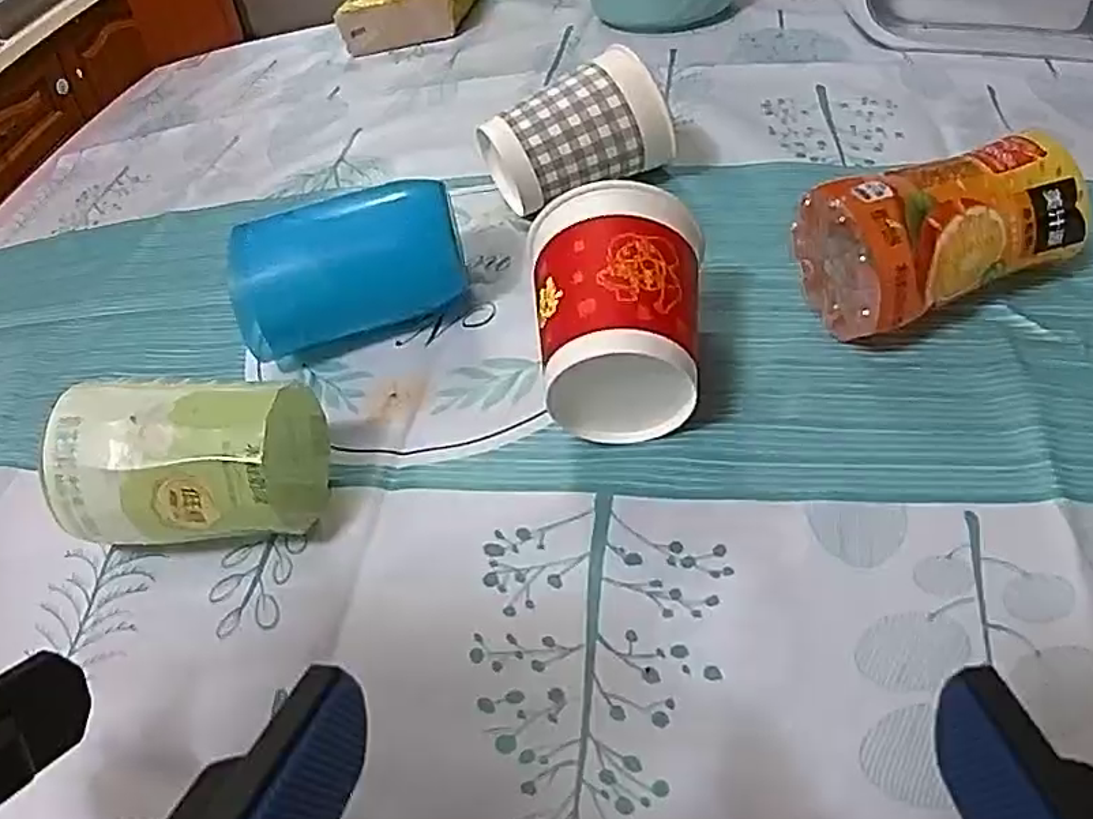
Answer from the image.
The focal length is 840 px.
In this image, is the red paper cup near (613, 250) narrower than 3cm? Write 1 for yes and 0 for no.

0

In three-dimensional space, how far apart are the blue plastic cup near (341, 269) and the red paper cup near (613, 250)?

~12.4cm

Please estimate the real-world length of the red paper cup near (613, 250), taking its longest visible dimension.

~9.7cm

